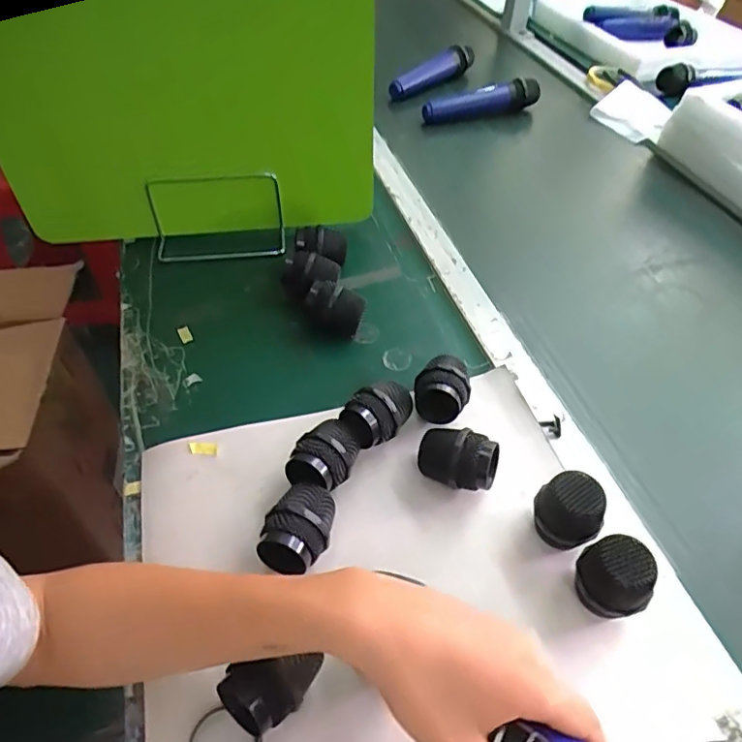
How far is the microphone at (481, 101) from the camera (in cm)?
86.6
